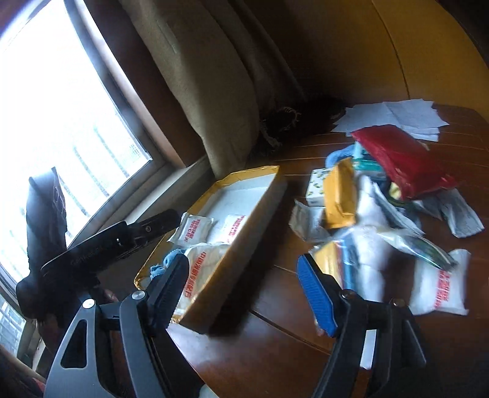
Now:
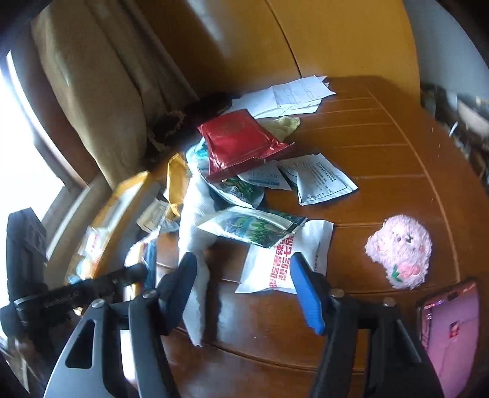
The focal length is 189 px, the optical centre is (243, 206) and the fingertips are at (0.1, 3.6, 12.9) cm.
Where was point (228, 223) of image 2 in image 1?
[410, 242]
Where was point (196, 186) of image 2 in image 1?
[372, 198]
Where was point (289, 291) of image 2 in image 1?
[452, 311]
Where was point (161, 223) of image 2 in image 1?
[313, 228]
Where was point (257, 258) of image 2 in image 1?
[425, 279]
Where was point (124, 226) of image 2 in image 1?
[255, 220]
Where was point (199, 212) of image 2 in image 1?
[379, 226]
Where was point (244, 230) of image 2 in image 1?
[424, 251]
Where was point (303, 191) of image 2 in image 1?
[455, 224]
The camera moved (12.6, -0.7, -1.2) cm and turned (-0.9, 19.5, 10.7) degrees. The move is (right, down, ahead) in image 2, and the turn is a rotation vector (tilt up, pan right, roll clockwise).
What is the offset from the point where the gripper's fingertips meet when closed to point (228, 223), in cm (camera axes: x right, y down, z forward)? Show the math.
In image 1: (410, 242)
Lens distortion: too large to triangulate
Depth by eye: about 16.7 cm
Right of the camera = (x - centre x) * depth / focal length = (228 - 243) * 16.7 / 189 = -1.3 cm
Down from the camera = (y - centre y) * depth / focal length = (223 - 206) * 16.7 / 189 = 1.5 cm
Offset = (right, down, depth) - fingertips = (-1.3, 1.5, 16.7) - (0.1, 3.6, 12.9) = (-1.4, -2.1, 3.8) cm
Between the fingers? no
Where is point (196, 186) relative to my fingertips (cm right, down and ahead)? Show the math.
In image 1: (372, 198)
Lens distortion: too large to triangulate
Depth by eye: about 21.0 cm
Right of the camera = (x - centre x) * depth / focal length = (196 - 243) * 21.0 / 189 = -5.2 cm
Down from the camera = (y - centre y) * depth / focal length = (186 - 206) * 21.0 / 189 = -2.2 cm
Offset = (right, down, depth) - fingertips = (-5.2, -2.2, 21.0) - (0.1, 3.6, 12.9) = (-5.3, -5.8, 8.1) cm
Between the fingers? no
